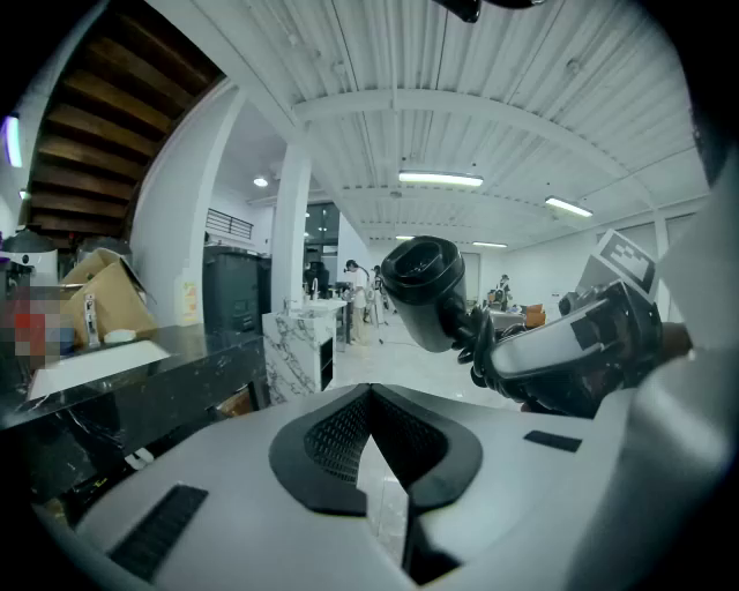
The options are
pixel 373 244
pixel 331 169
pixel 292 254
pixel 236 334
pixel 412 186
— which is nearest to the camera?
pixel 236 334

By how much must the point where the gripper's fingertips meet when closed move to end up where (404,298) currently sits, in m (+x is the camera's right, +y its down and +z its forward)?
(0.021, -0.052, 0.027)

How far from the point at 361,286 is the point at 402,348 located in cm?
124.6

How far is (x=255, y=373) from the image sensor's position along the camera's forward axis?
550 millimetres

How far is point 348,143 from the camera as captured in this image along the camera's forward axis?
181.1 centimetres

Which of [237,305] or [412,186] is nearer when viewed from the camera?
[237,305]

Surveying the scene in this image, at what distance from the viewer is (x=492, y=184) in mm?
2217

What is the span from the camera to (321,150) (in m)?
1.849

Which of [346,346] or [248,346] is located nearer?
[248,346]

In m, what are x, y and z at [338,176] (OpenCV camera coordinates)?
(-0.488, -2.037, 2.572)

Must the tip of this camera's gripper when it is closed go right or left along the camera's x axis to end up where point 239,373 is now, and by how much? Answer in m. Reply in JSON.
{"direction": "left", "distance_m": 0.431}

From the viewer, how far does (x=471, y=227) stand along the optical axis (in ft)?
13.486

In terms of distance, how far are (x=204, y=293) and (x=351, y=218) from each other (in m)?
3.492

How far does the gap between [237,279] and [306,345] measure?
800mm

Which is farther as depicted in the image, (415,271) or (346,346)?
(346,346)

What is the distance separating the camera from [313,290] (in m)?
2.386

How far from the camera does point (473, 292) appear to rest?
4609mm

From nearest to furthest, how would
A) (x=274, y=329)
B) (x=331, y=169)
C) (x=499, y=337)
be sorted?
1. (x=499, y=337)
2. (x=274, y=329)
3. (x=331, y=169)

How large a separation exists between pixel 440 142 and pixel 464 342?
8.539 ft

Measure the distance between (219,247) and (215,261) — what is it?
10.9 centimetres

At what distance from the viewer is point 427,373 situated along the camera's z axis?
6.659 ft

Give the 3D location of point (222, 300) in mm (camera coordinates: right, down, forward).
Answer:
(-1098, 28, 1094)

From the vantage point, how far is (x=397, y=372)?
80.99 inches

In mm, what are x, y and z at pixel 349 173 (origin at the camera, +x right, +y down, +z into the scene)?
(-306, -2022, 2503)

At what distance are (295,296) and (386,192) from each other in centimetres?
257.1

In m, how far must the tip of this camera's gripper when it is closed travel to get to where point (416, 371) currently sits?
2.265

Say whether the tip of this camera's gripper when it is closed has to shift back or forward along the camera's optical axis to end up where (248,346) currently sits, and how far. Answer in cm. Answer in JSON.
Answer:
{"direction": "forward", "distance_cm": 41.3}
